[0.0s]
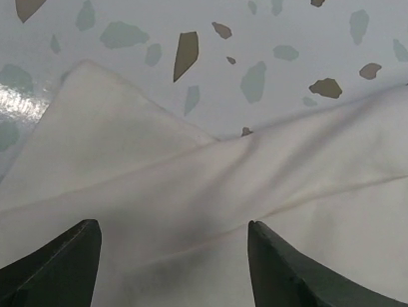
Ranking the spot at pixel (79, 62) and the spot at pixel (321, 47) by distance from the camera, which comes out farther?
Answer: The spot at pixel (321, 47).
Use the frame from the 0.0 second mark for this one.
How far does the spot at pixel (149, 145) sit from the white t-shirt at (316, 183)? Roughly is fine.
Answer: 9 cm.
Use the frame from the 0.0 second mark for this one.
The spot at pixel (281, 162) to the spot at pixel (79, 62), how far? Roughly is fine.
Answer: 11 cm.
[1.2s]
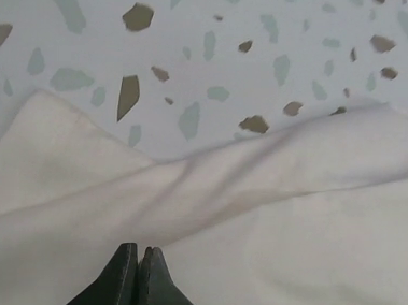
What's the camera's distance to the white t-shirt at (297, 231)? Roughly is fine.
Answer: 22 cm.
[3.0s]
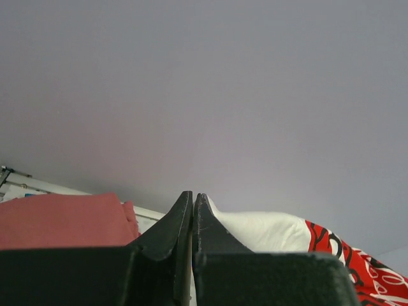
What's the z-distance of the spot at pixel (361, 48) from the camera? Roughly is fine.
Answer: 34 cm.
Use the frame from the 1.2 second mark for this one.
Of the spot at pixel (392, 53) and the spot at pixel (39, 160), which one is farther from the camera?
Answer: The spot at pixel (392, 53).
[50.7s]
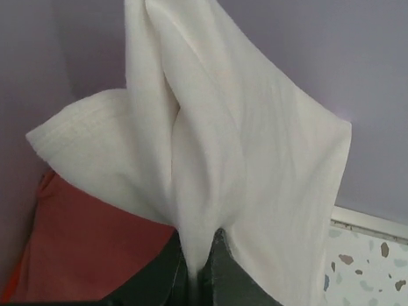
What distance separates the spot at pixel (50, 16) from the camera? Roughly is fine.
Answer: 28 cm.
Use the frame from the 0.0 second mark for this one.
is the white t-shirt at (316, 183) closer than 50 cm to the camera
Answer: Yes.
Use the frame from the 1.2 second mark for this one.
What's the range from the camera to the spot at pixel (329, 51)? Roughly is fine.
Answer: 29 cm.
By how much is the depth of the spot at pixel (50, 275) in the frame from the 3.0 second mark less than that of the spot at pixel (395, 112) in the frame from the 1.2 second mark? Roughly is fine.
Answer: 24 cm.
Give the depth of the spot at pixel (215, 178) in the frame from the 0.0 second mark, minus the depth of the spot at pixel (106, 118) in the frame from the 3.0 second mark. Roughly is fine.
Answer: -24 cm.
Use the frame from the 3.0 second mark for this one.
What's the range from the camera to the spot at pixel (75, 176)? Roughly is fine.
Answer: 56 cm.
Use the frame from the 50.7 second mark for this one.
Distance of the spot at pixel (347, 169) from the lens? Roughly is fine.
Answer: 38 cm.
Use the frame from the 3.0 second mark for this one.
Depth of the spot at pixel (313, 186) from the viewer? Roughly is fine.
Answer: 58 cm.
